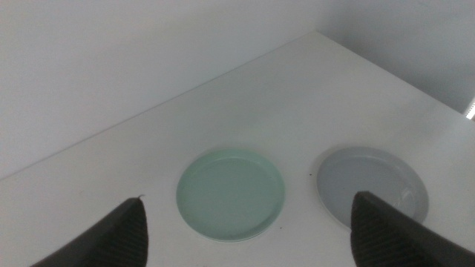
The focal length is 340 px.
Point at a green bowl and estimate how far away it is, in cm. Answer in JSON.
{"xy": [231, 194], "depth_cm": 58.9}
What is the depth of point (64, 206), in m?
0.58
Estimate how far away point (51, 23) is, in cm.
51.5
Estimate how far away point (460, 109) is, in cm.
84.5
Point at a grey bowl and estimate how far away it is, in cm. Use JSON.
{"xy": [372, 182], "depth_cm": 60.2}
